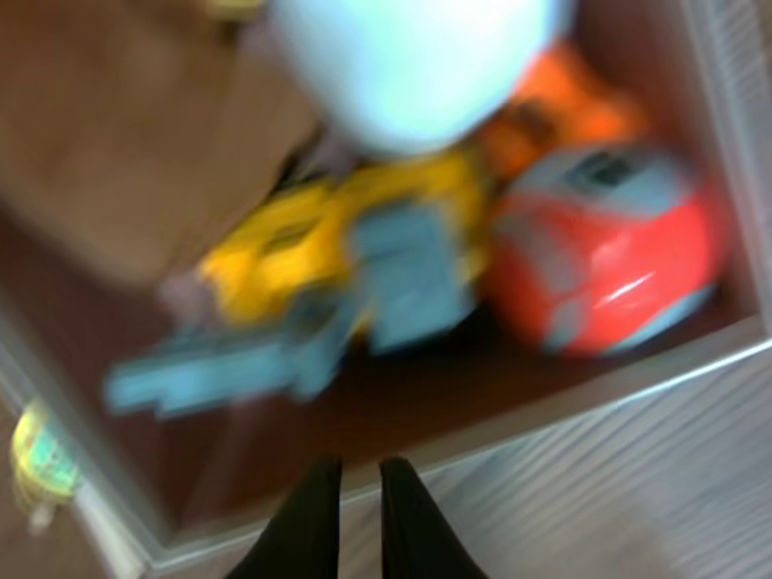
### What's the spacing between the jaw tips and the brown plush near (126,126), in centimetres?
approximately 10.1 centimetres

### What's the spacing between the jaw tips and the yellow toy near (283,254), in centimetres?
approximately 7.7 centimetres

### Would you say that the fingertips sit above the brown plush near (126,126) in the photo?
no

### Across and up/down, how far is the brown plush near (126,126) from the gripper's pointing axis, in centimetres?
left: 5.9 centimetres, up: 5.2 centimetres

